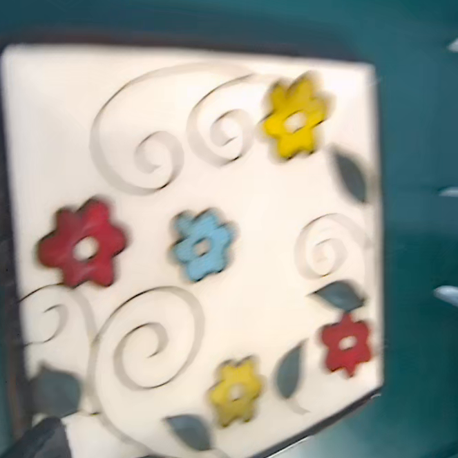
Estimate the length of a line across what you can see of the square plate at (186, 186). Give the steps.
Physical span ≈ 21.1 cm
Edge pixels: (1, 291), (380, 270)
Span in the image = √((380 − 1)² + (291 − 270)²) = 380 px
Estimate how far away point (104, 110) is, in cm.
20.5
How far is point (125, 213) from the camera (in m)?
0.209
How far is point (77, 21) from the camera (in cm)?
21.0
